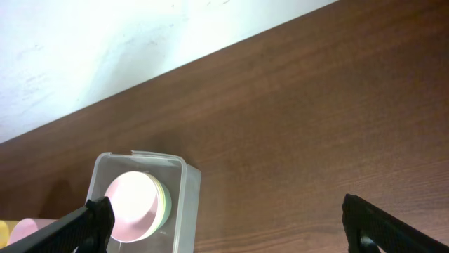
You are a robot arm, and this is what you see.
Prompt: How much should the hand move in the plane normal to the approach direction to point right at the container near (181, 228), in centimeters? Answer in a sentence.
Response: It's 6.7 cm left and 22.7 cm down in the gripper's frame.

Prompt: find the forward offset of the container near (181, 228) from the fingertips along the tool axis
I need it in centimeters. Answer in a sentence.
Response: Only counting the approach direction, the container near (181, 228) is forward of the fingertip plane by 18.9 cm.

